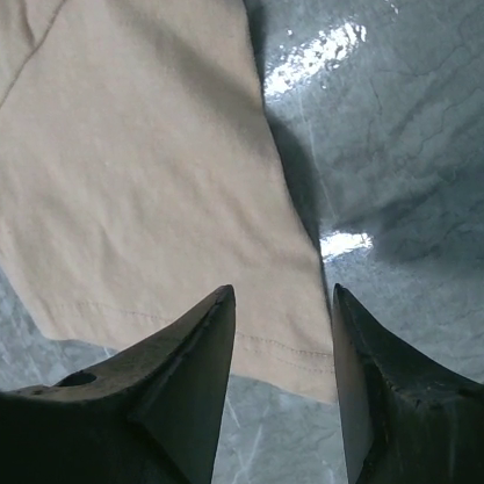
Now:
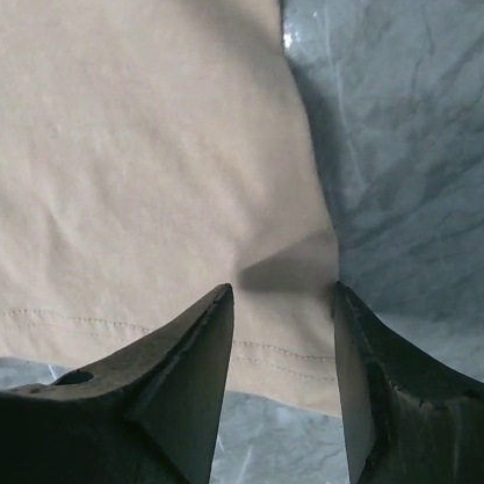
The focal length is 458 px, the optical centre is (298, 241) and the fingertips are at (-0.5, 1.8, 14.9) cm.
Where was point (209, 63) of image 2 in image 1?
[205, 122]
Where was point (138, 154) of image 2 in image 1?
[164, 185]
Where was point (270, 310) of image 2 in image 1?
[269, 310]
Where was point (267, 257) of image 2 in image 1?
[264, 268]
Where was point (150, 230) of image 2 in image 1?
[175, 244]
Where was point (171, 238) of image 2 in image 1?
[190, 251]
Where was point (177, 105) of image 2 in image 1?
[189, 149]
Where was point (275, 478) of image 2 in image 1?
[281, 454]
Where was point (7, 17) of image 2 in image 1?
[68, 83]
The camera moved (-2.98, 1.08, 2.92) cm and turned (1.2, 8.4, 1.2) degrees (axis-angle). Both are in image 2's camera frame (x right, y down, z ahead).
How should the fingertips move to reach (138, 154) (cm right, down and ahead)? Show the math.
Match in image 1: (164, 185)
Lens distortion: small
Without the rotation = (164, 185) rotated by (-1.2, -8.4, -1.2) degrees = (87, 196)
Disparity in x = 87 - 138 = -51 px
Pixels from centre = 87 - 298 = -211 px
Depth = (focal length * move right - pixels from centre * move ahead) / disparity = (458 * (-2.98) - (-211) * 2.92) / (-51) = (-1364.84 - (-616.12)) / (-51) = -748.72 / (-51) = 14.7 cm
Right of the camera = (x - centre x) * depth / focal length = (138 - 298) * 14.7 / 458 = -5.1 cm
Down from the camera = (y - centre y) * depth / focal length = (154 - 241) * 14.7 / 458 = -2.8 cm
From the fingertips = (right, down, depth) - fingertips = (-5.1, -2.8, 14.7) - (-0.5, 1.8, 14.9) = (-4.6, -4.6, -0.2) cm
Would the fingertips close on that exact spot? no
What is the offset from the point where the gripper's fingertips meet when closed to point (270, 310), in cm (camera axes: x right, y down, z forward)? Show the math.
Match in image 1: (269, 310)
Lens distortion: small
Without the rotation = (269, 310) rotated by (-1.2, -8.4, -1.2) degrees = (202, 323)
Disparity in x = 202 - 270 = -68 px
Pixels from centre = 202 - 298 = -96 px
Depth = (focal length * move right - pixels from centre * move ahead) / disparity = (458 * (-2.98) - (-96) * 2.92) / (-68) = (-1364.84 - (-280.32)) / (-68) = -1084.52 / (-68) = 15.9 cm
Right of the camera = (x - centre x) * depth / focal length = (270 - 298) * 15.9 / 458 = -1.0 cm
Down from the camera = (y - centre y) * depth / focal length = (310 - 241) * 15.9 / 458 = 2.4 cm
From the fingertips = (right, down, depth) - fingertips = (-1.0, 2.4, 15.9) - (-0.5, 1.8, 14.9) = (-0.5, 0.6, 1.0) cm
Would the fingertips close on that exact spot? maybe
